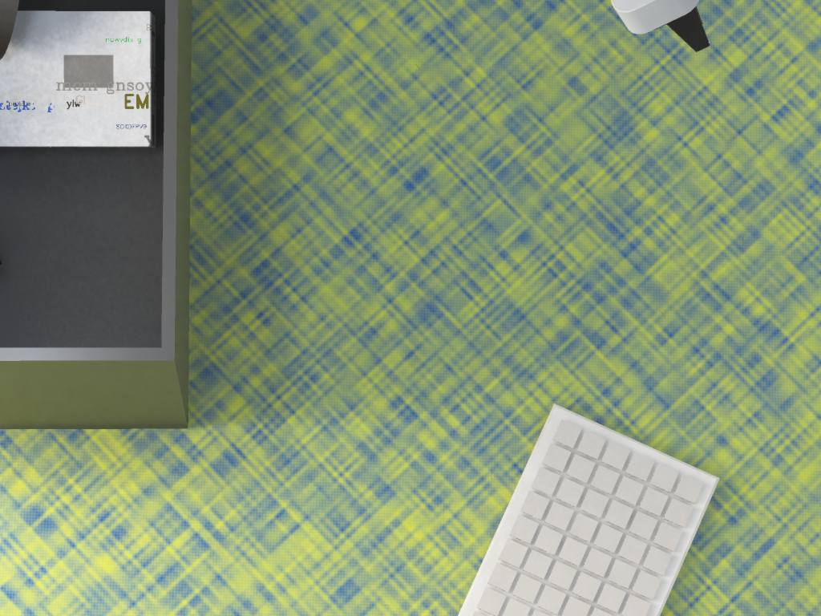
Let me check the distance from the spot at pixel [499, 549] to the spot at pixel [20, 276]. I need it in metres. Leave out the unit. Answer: 0.40
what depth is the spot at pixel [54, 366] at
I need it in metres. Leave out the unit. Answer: 1.86
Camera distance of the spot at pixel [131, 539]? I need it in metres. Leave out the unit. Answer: 2.04
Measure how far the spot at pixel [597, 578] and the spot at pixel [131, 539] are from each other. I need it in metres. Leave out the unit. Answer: 0.33
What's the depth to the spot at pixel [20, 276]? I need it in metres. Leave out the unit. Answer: 2.08
